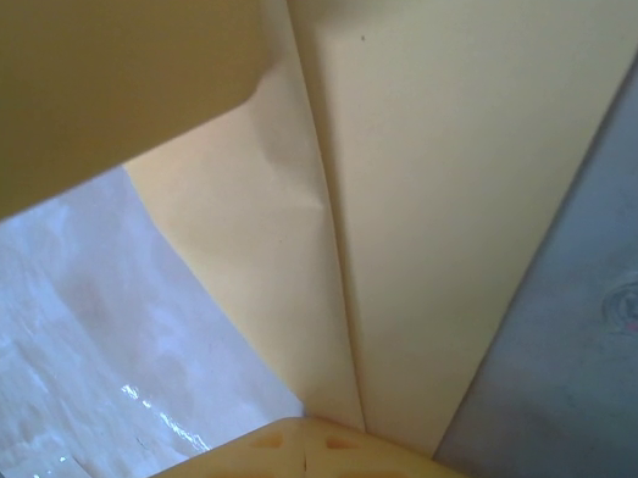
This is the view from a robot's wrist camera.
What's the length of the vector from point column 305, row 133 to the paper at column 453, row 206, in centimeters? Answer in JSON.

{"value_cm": 2.4}

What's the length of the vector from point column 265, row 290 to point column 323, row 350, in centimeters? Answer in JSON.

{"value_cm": 1.5}

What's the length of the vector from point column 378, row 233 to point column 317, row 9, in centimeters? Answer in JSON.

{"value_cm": 3.1}

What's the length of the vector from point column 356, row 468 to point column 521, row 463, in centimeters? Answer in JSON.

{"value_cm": 2.3}

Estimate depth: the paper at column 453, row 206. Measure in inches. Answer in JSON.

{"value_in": 2.4}

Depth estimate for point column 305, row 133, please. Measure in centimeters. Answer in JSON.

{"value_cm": 7.0}

